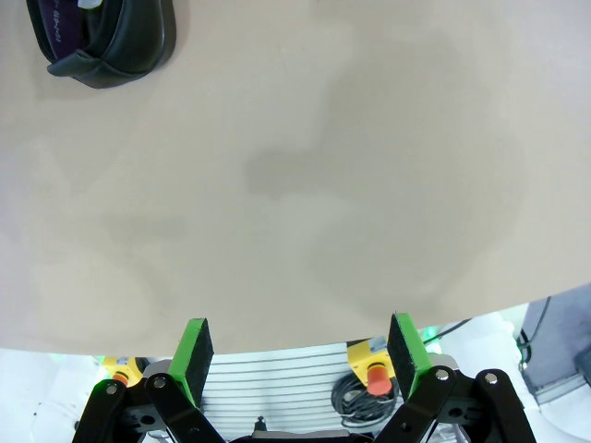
The surface at (325, 321) sits 35 centimetres from the camera.
The 3D distance between the surface at (425, 88) and the surface at (521, 260) comes to 22 centimetres.
When the surface at (283, 125) and the surface at (140, 260) are compared by distance to the camera, the closer is the surface at (283, 125).
Along the camera's viewing axis, the surface at (425, 88) is 23 centimetres out.
The camera depth at the surface at (521, 260) is 31 centimetres.
Going straight from the surface at (140, 260) to the surface at (574, 329) covers 260 centimetres.
Looking through the camera, the surface at (574, 329) is about 168 centimetres away.
